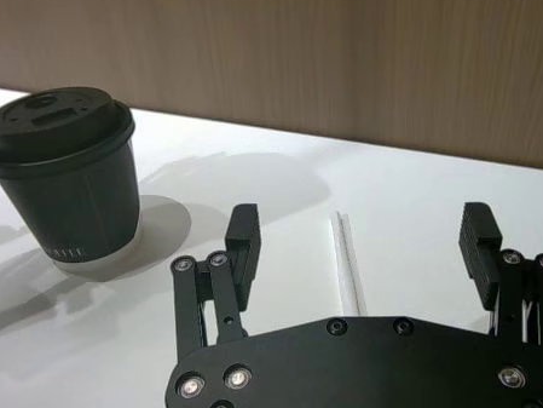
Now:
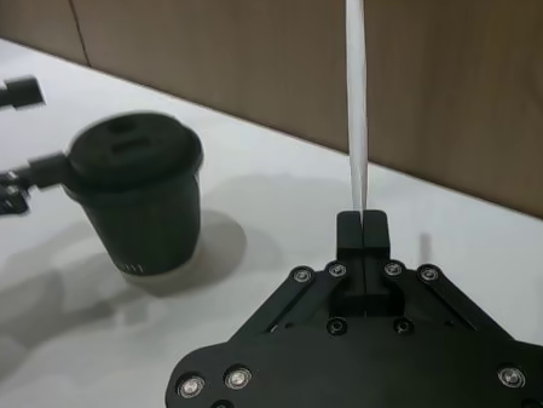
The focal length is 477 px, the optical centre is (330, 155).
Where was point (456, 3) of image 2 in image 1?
out of view
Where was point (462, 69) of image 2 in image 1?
[379, 23]
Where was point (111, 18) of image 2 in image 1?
[12, 27]
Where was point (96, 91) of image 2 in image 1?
hidden
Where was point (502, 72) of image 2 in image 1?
[416, 19]
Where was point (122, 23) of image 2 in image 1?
[25, 31]
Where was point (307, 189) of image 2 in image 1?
[245, 164]
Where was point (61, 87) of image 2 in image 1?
out of view
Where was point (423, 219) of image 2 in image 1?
[363, 174]
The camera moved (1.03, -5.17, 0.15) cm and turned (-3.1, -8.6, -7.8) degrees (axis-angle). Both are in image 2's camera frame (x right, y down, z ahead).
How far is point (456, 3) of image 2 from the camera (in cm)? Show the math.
Match in image 1: out of view, so can't triangulate
Estimated depth ≈ 35.1 cm
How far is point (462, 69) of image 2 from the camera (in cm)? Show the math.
Match in image 1: (379, 23)
Lens distortion: small
Corrected for the turn = (379, 23) rotated by (3.1, 8.6, 7.8) degrees = (475, 4)
Parallax in y = 4 − 69 = -65 px
Pixels from centre = 4 − 155 = -151 px
Depth = (focal length × move down − pixels from centre × move ahead) ÷ parallax = (477 × (-5.17) − (-151) × 0.15) ÷ (-65) = (-2466.09 − (-22.65)) ÷ (-65) = -2443.44 ÷ (-65) = 37.6 cm
